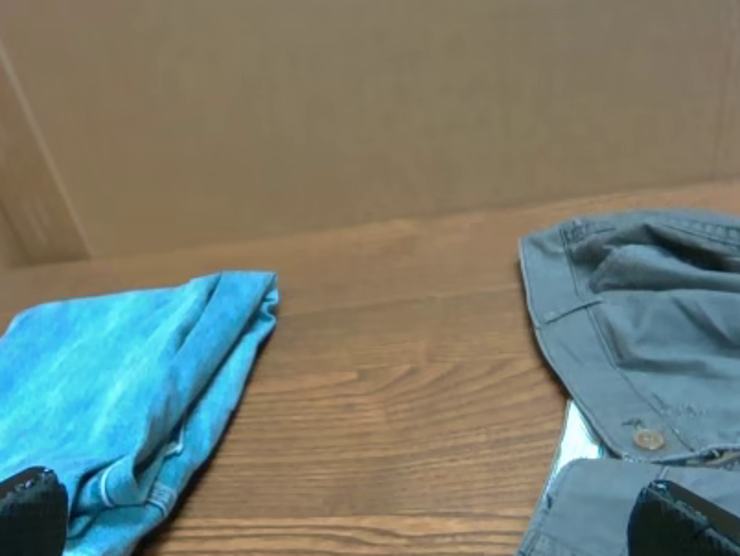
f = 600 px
[request] Measuring sideways from the grey shorts seen at (739,334), which edge of the frame, right or left, could a ruler reach only in the longest distance?
[reply] Left
[request] Would packing the blue denim seen at (96,398) away shrink the tally of items left of the gripper in the camera's view?
[reply] Yes
[request] To push the blue denim seen at (96,398) aside, should the gripper travel along the right or left part of the frame?
[reply] Left
